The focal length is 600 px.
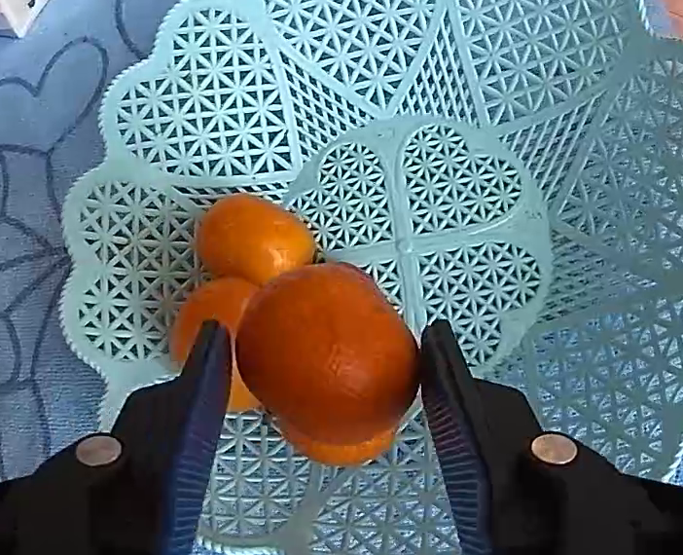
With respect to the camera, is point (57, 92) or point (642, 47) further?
point (57, 92)

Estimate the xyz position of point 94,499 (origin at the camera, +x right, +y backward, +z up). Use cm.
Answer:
(-3.2, -7.1, -3.0)

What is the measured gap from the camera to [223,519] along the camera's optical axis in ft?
0.52

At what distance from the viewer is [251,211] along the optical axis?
7.55 inches

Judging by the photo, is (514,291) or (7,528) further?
(514,291)

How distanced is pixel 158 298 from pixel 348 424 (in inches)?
4.53

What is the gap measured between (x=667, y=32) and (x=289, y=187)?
17.4 cm

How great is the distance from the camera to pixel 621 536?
0.06 m

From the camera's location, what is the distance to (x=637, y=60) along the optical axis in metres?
0.17

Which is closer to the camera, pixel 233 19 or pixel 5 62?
pixel 233 19

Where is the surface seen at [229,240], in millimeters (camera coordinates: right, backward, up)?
(-36, -192, 12)

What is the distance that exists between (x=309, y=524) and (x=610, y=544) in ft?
0.38

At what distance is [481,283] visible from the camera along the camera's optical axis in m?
0.20

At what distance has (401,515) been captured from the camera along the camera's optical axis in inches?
6.49

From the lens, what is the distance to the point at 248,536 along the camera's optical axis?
153 millimetres

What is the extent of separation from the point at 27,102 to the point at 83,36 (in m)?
0.04

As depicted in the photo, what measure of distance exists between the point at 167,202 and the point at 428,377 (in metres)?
0.14

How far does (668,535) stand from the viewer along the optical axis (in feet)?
0.22

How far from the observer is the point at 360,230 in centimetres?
21.4

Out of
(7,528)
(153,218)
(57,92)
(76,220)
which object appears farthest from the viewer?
(57,92)

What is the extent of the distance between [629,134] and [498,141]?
0.05 metres

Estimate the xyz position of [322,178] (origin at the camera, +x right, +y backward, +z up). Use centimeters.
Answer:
(-0.7, -22.4, 3.7)

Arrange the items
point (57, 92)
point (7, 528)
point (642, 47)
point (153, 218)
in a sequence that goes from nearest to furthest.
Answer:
1. point (7, 528)
2. point (642, 47)
3. point (153, 218)
4. point (57, 92)
